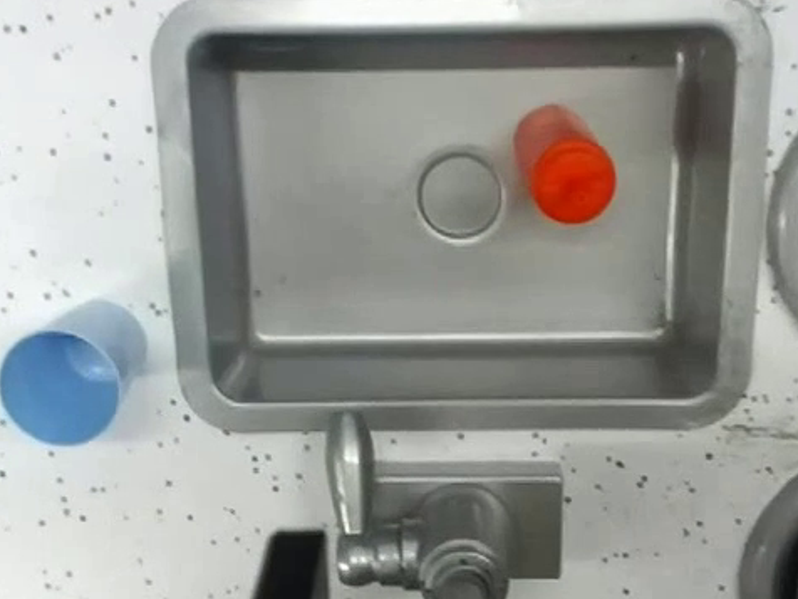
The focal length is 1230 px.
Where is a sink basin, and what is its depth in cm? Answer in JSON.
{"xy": [386, 291], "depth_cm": 58.8}
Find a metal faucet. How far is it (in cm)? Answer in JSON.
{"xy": [445, 526], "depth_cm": 50.6}
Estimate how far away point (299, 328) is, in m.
0.592
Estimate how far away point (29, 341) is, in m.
0.464
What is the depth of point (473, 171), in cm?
57.3
